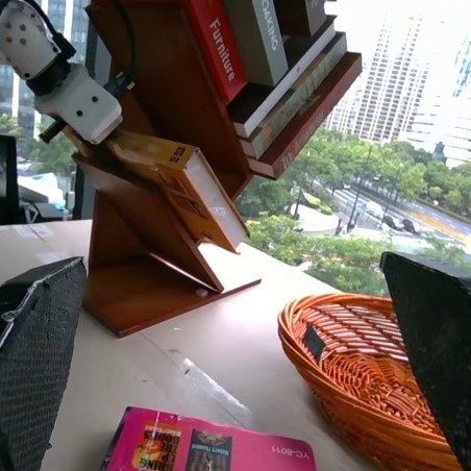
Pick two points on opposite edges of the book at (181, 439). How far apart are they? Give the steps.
Physical size ≈ 13.6 cm
Endpoints: (113, 439), (299, 439)
Apparent size = 299 − 113 = 186 px
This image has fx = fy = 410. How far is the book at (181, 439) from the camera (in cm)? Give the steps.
Depth = focal length × physical size ÷ apparent size = 410 × 13.6 ÷ 186 = 30.0 cm
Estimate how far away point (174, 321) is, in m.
0.492
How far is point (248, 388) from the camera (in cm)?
39.5
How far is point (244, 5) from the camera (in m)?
0.392
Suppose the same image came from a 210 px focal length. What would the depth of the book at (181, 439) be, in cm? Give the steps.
Depth = focal length × physical size ÷ apparent size = 210 × 13.6 ÷ 186 = 15.4 cm
